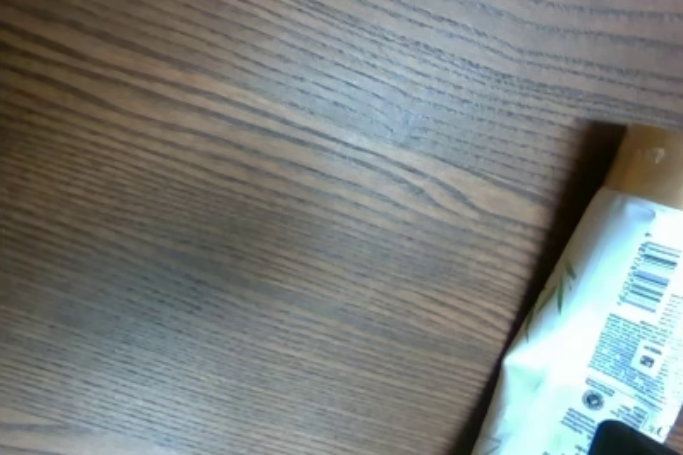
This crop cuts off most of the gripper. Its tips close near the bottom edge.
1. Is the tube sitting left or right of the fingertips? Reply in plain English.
It's right for the tube.
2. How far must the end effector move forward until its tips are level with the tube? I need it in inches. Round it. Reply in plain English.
Approx. 5 inches.
